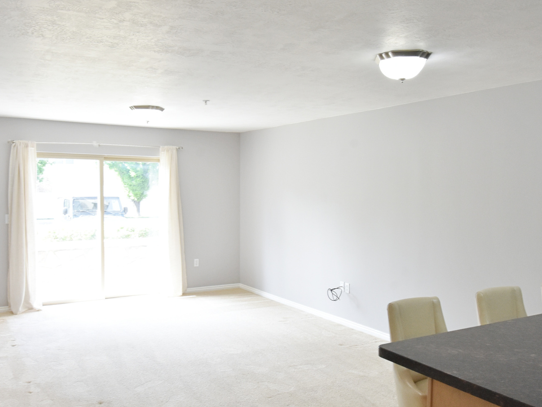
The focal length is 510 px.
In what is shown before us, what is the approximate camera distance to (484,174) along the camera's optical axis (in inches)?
172

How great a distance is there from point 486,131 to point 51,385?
4.13m

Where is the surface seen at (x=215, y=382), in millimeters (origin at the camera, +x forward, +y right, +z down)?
(4039, -447, 1438)

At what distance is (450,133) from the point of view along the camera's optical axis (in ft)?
15.2

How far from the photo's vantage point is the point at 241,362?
453 cm

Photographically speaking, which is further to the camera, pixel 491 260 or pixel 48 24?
pixel 491 260

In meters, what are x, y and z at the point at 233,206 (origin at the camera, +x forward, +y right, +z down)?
(7.97, -0.59, 0.05)

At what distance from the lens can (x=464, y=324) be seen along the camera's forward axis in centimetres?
447

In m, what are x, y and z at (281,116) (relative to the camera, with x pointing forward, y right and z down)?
(5.98, 0.12, -1.02)

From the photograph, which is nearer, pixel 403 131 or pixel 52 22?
pixel 52 22

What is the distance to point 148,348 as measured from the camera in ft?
16.2

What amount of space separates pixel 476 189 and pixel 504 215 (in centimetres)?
35

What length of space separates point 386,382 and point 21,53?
3.56m

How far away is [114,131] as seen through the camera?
6986 millimetres

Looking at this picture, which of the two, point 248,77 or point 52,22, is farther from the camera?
point 248,77

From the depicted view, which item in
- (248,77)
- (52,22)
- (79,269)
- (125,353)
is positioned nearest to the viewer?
(52,22)

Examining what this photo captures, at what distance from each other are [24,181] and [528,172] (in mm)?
5587

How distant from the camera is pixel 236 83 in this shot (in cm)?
410

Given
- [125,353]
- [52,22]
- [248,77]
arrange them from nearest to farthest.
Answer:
[52,22] → [248,77] → [125,353]

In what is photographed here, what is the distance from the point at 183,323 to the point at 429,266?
9.33ft

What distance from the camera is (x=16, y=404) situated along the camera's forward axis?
3.62m

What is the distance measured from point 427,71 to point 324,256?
299 cm

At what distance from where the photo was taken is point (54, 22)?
2.60 meters
